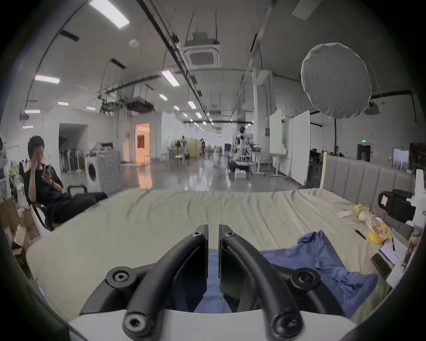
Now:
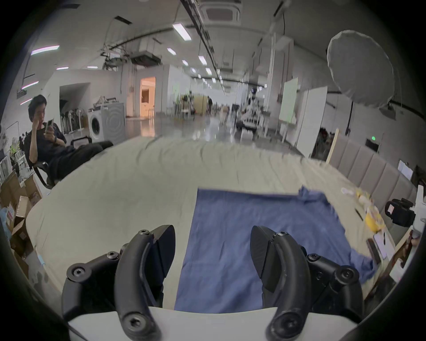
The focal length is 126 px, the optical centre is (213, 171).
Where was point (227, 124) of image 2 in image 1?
[221, 165]
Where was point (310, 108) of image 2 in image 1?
[297, 135]
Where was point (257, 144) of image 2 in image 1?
[252, 182]
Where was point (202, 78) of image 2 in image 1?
[194, 121]
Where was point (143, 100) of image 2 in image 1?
[139, 146]
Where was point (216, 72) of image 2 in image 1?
[205, 115]
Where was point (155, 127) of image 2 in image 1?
[151, 173]
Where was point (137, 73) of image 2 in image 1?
[131, 118]
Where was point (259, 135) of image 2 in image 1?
[253, 172]
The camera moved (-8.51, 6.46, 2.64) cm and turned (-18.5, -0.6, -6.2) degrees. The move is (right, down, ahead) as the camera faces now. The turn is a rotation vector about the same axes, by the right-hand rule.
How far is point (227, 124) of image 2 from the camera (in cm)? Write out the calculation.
Match in image 1: (221, 165)
Lens distortion: small
Without the rotation = (221, 165) rotated by (18.5, 0.6, 6.2) degrees = (226, 123)
Parallax in x = 226 - 227 = -1 px, too small to triangulate
Depth ~ 505.4 cm
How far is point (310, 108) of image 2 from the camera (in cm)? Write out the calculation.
Match in image 1: (297, 135)
Lens distortion: too large to triangulate
Depth ~ 232.8 cm
